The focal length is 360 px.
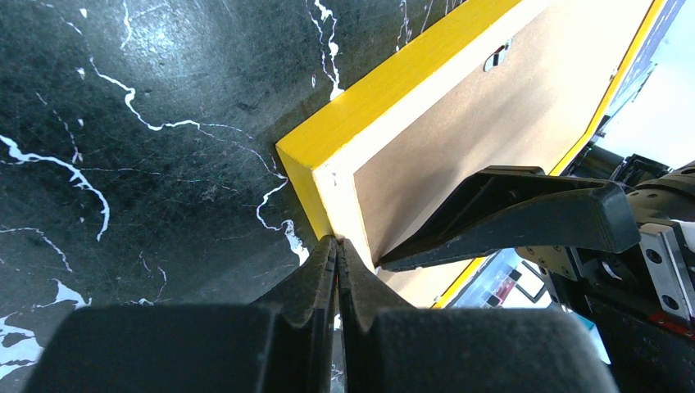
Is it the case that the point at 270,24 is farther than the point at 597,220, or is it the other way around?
the point at 597,220

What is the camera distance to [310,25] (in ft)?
0.34

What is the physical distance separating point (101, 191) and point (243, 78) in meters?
0.05

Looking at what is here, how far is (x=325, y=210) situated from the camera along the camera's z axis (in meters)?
0.13

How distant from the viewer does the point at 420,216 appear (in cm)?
22.2

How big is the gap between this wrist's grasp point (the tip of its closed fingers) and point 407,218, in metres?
0.07

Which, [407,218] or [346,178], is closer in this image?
[346,178]

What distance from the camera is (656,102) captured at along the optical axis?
0.73m

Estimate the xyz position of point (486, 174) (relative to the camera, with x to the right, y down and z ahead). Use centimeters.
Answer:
(7.9, -1.4, 19.3)

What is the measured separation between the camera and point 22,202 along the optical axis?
7.7cm

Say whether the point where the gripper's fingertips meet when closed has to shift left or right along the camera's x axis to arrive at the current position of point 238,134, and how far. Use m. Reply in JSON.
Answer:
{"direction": "left", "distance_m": 0.029}

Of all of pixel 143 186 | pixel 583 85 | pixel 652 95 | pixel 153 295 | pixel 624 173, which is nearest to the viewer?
pixel 143 186

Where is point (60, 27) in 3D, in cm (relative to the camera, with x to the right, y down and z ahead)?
(-5.3, -3.3, 6.6)

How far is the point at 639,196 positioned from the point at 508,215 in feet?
0.24

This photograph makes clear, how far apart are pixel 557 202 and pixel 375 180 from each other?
7.2cm

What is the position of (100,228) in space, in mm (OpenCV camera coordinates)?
(-63, 7, 92)

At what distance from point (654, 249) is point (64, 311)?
0.19m

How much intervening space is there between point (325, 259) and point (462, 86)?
11.3cm

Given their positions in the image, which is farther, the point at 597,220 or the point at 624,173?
the point at 624,173

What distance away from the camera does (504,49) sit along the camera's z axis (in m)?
0.17

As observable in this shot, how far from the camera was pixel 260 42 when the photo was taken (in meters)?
0.10

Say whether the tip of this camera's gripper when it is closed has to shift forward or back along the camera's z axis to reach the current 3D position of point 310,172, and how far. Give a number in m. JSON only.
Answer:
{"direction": "back", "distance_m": 0.038}

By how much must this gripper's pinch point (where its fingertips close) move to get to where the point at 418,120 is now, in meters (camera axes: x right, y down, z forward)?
(0.037, -0.053, 0.009)

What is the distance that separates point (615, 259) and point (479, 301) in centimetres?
71.2

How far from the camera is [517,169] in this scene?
0.18 metres

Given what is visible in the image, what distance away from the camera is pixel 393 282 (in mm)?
254

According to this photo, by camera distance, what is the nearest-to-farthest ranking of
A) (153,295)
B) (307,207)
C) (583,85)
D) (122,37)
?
(122,37), (153,295), (307,207), (583,85)
